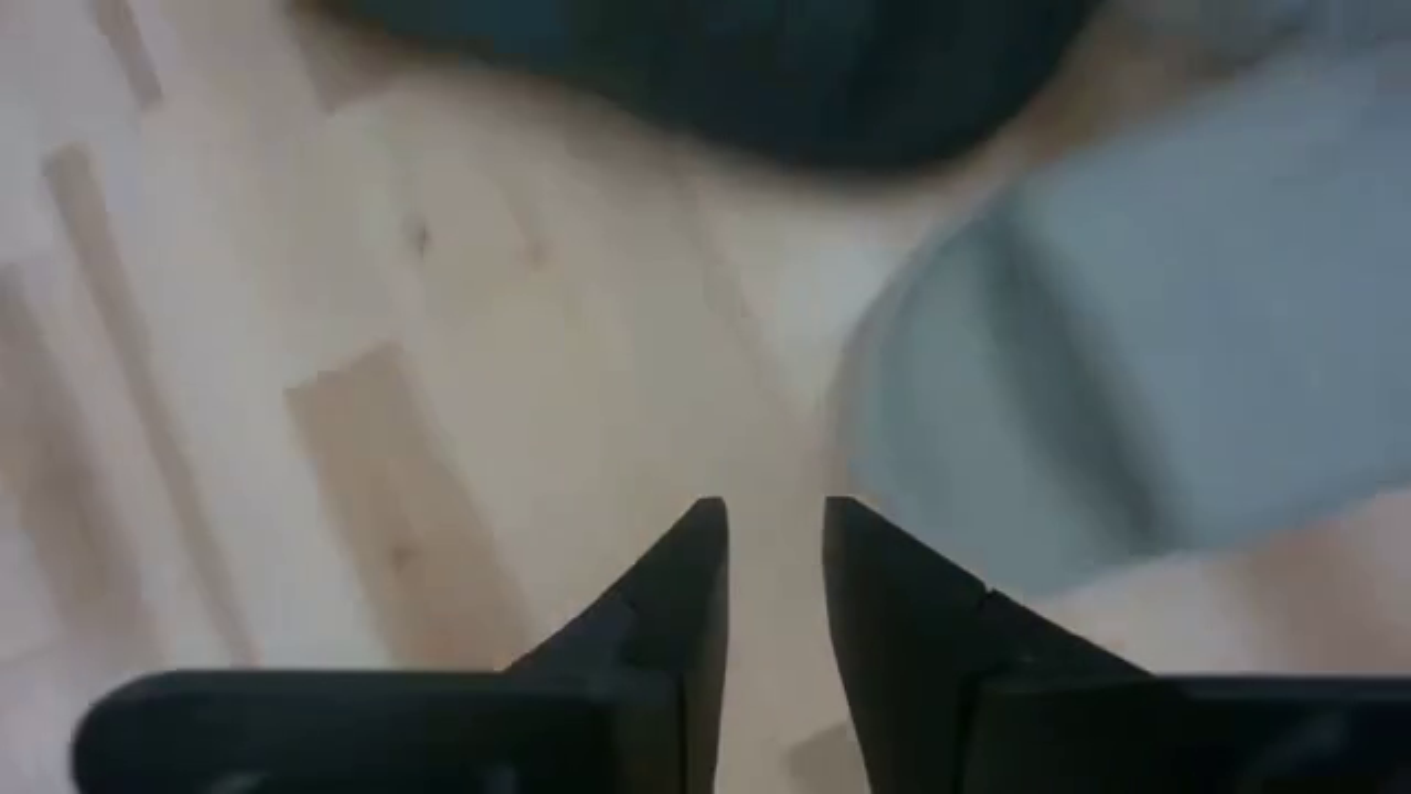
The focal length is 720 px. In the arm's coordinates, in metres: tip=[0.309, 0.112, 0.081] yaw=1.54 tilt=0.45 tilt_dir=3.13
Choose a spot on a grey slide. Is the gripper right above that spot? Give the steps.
Grey slide: at (1129, 400)
Spot straight below the gripper: (748, 494)
Error right in the image ~ 0.080 m
Error up in the image ~ 0.022 m
Image right, in the arm's axes = (cos(yaw), sin(yaw)) = (cos(1.54), sin(1.54)) = (0.031, 1.000)
Image up, in the arm's axes = (-sin(yaw), cos(yaw)) = (-1.000, 0.031)
Move = error right * image right + error up * image up = 0.080 * (0.031, 1.000) + 0.022 * (-1.000, 0.031) = (-0.020, 0.081) m
New position = tip + move = (0.309, 0.112) + (-0.020, 0.081) = (0.289, 0.193) m
Length of the move = sqrt((-0.020)**2 + 0.081**2) = 0.083 m
Lined up (within 0.02 m)? 0.083 >= 0.02, so no
